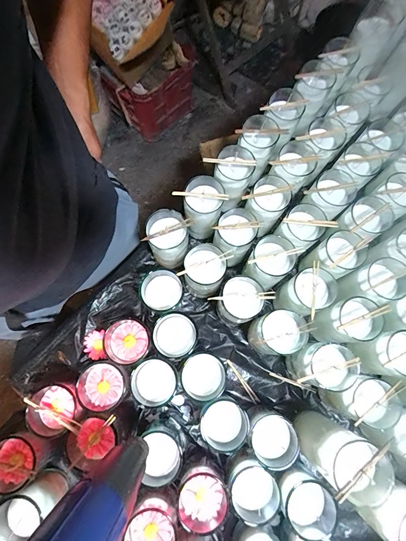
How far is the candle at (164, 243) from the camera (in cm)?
49.7
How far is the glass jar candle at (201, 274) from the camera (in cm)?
50.1
